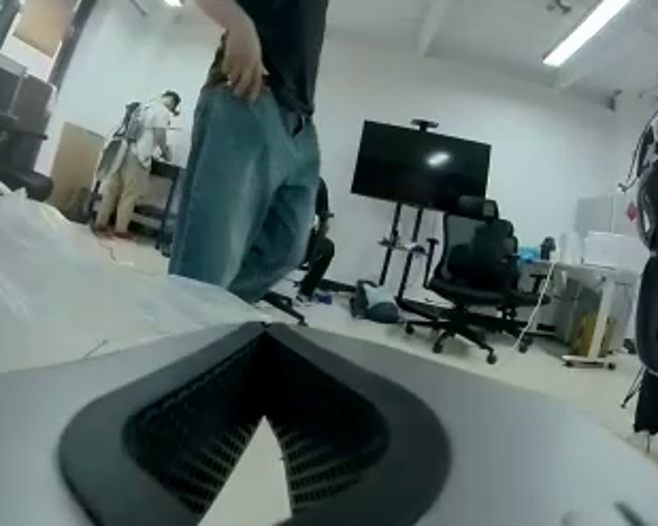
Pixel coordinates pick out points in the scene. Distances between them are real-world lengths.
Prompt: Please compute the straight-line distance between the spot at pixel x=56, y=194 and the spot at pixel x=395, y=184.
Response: The distance is about 335.7 cm.

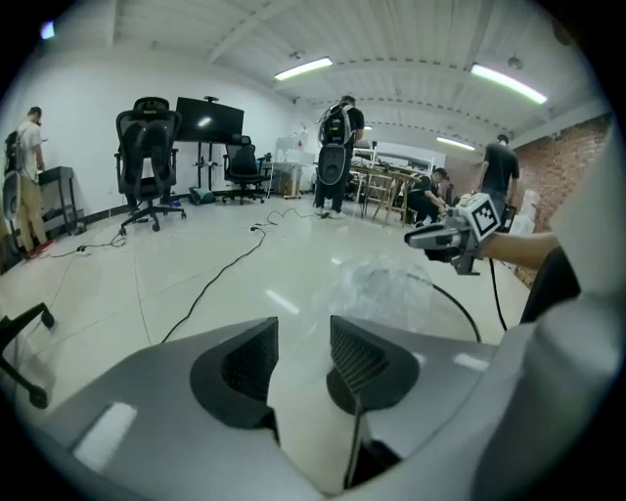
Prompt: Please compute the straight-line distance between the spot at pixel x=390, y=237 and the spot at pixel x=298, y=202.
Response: The distance is about 185.0 cm.

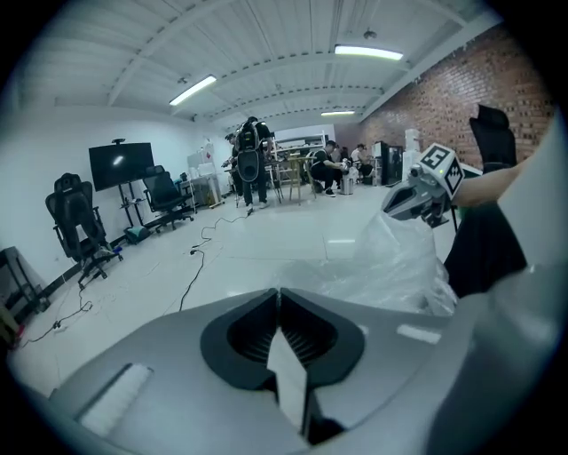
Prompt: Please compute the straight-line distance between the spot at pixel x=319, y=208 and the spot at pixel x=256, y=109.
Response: The distance is about 434.8 cm.

